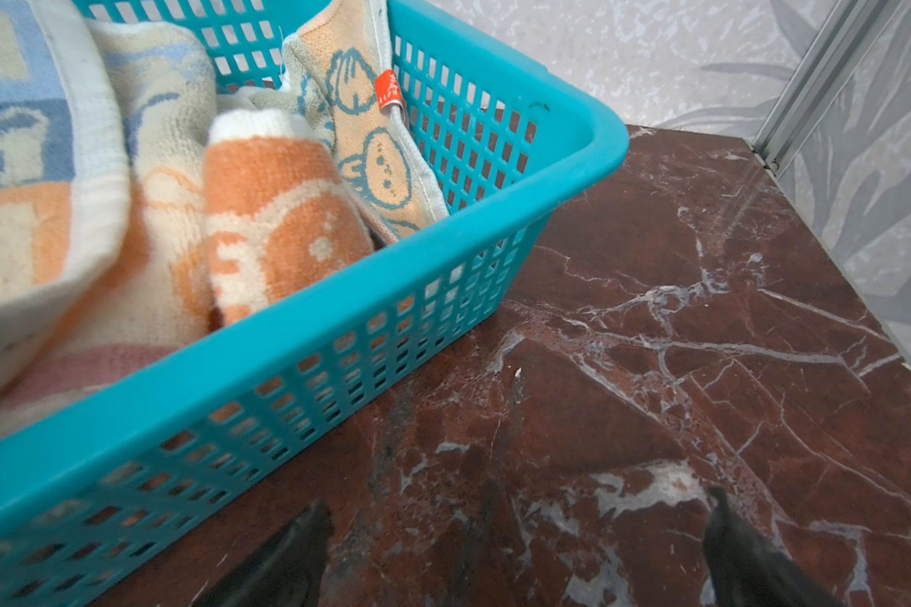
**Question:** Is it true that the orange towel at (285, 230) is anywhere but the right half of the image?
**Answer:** yes

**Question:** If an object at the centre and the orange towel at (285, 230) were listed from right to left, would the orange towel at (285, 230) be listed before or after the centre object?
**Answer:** after

